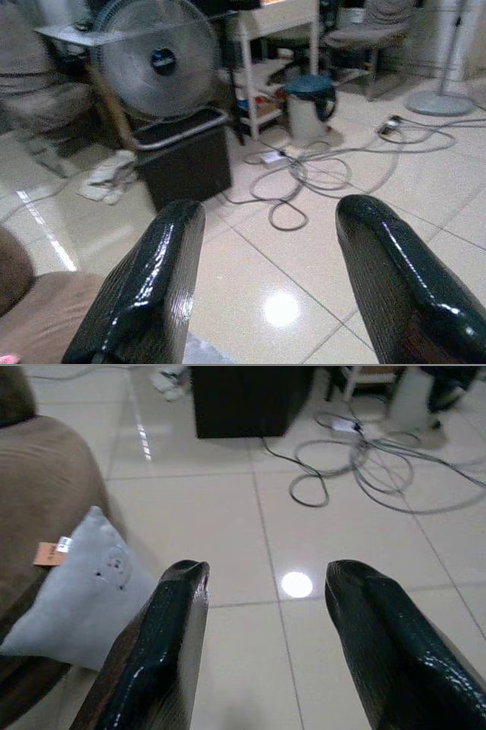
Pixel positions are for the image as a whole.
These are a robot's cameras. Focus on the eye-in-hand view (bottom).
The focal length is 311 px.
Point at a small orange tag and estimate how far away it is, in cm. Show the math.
Location: (50, 553)
Endpoints: (37, 553), (65, 555)
Apparent size = sqrt((65 - 37)**2 + (555 - 553)**2) = 28 px
True size ~ 4.9 cm
Depth = focal length * true size / apparent size = 311 * 4.9 / 28 = 54.4 cm
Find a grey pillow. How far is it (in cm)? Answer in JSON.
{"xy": [88, 597], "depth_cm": 52.7}
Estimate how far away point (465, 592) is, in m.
0.919
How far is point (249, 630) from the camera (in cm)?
84.5
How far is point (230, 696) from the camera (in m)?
0.752
